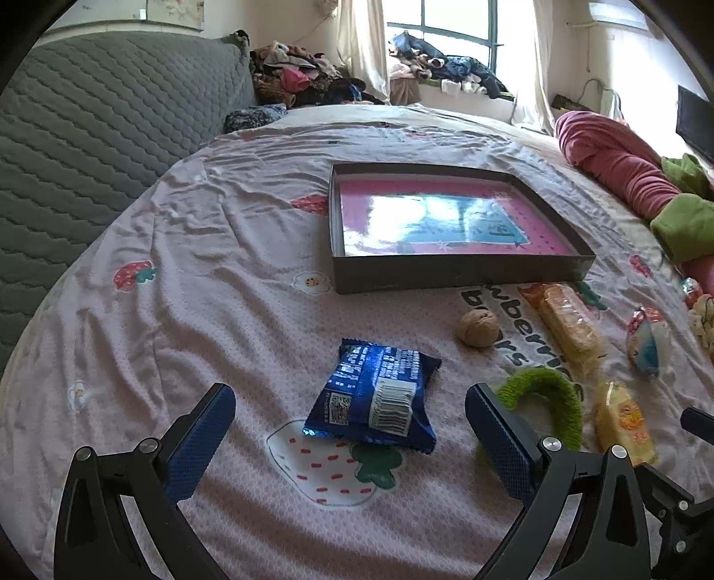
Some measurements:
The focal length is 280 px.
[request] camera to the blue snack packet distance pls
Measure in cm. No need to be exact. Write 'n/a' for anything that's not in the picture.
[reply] 14
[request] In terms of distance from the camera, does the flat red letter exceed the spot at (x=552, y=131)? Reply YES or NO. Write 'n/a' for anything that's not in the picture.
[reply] n/a
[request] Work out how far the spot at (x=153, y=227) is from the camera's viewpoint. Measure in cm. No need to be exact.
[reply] 31
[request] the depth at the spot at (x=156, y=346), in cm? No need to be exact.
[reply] 18
